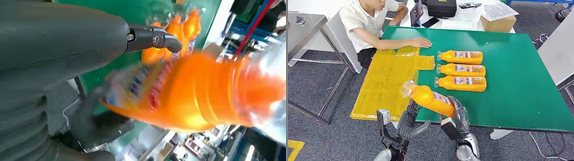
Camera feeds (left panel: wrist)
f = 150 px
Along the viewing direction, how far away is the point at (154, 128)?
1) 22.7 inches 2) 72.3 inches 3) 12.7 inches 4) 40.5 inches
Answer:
2) 72.3 inches
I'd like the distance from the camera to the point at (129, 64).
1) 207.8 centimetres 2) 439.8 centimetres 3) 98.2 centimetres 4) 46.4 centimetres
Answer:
4) 46.4 centimetres
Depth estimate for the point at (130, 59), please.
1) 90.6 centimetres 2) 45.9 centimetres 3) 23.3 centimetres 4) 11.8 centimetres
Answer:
2) 45.9 centimetres
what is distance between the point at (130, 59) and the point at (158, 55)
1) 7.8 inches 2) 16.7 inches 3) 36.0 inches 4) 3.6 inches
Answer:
4) 3.6 inches
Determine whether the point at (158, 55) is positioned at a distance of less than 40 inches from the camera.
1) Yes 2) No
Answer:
1) Yes
